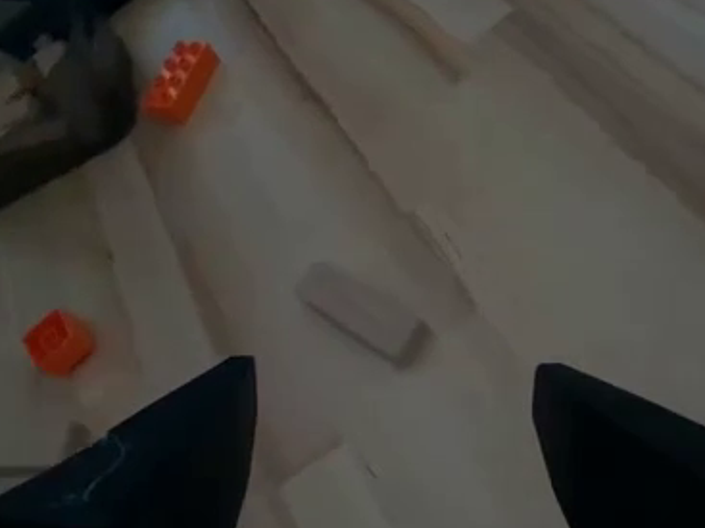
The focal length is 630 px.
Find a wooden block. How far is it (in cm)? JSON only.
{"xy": [362, 310], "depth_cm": 32.9}
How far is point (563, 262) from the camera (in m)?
0.312
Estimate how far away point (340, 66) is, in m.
0.439
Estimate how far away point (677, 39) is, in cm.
34.4
